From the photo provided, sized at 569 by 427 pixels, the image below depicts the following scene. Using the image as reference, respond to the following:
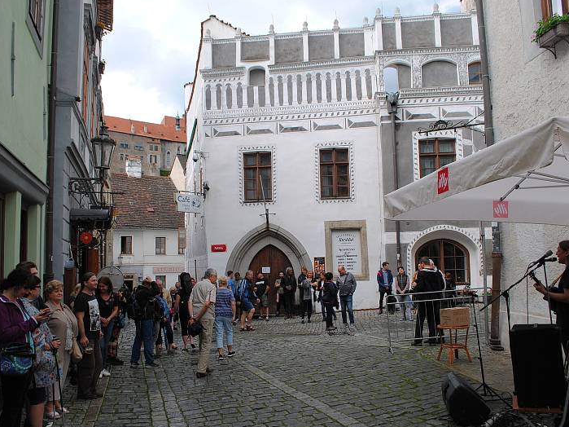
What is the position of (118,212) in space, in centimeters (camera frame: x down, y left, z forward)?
(-9, 1252, 4277)

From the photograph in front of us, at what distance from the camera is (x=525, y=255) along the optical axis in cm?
908

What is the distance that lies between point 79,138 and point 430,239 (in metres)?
12.9

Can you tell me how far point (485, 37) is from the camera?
1013 centimetres

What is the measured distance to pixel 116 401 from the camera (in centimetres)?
732

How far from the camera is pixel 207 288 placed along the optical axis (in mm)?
9207

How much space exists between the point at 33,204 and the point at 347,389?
580 centimetres

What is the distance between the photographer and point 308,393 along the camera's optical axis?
7.08m

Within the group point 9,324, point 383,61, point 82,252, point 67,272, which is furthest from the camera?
point 383,61

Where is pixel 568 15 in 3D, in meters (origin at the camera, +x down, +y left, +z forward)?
(-2.70, -3.88, 7.75)

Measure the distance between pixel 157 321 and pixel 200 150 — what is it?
12995mm

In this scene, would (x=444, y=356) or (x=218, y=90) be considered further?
(x=218, y=90)

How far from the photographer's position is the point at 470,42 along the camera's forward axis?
2111cm

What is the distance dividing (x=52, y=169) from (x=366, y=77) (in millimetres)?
14198

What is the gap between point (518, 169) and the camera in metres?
4.66

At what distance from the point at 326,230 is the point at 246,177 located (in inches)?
144

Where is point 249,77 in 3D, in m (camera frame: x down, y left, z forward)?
(-5.31, 1.36, 22.12)

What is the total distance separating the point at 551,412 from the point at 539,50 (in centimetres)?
560

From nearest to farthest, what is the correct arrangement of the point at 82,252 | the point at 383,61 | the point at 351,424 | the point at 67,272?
the point at 351,424, the point at 67,272, the point at 82,252, the point at 383,61

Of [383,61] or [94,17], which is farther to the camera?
[383,61]

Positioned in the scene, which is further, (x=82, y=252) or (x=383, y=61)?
(x=383, y=61)

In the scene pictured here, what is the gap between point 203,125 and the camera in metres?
21.8

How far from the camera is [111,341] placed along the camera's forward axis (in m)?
10.2
